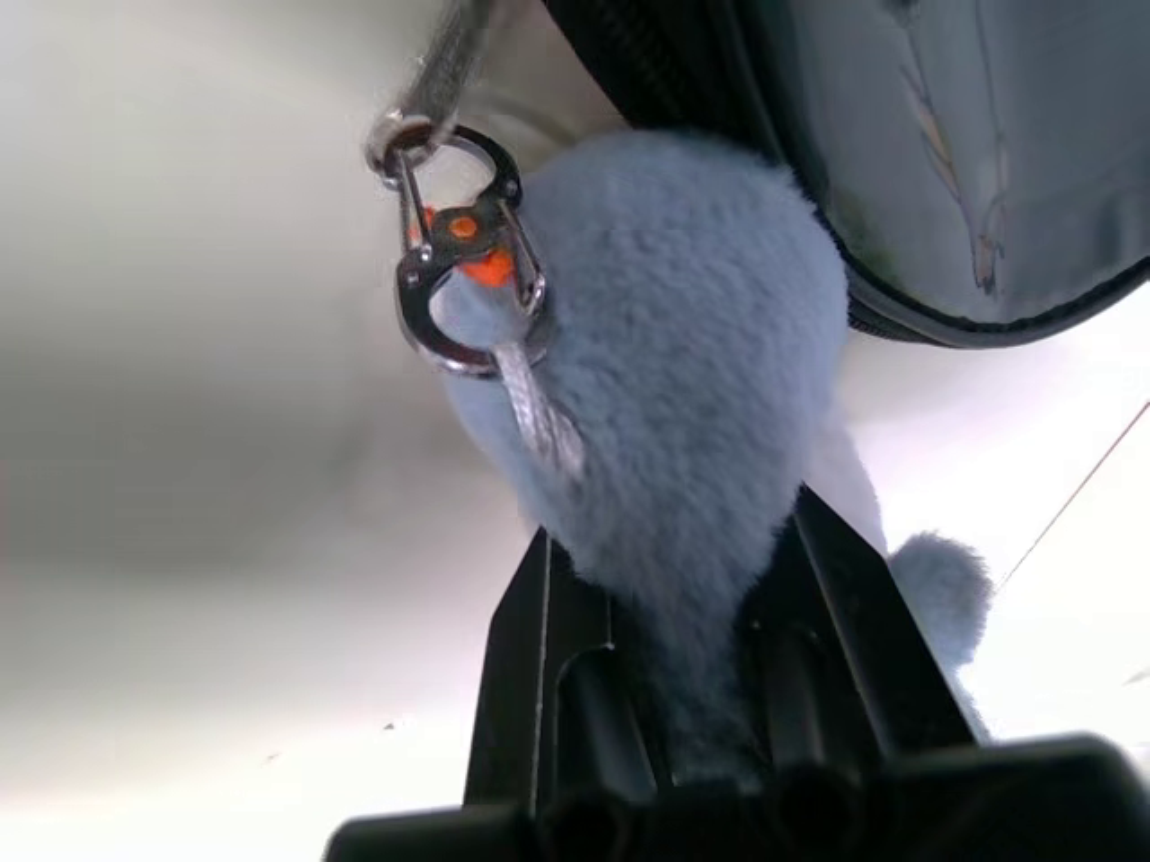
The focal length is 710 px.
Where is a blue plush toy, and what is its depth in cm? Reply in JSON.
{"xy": [685, 376], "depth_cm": 6.4}
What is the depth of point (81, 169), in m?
0.078
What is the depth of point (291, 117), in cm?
8.2
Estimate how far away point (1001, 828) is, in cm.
4.4
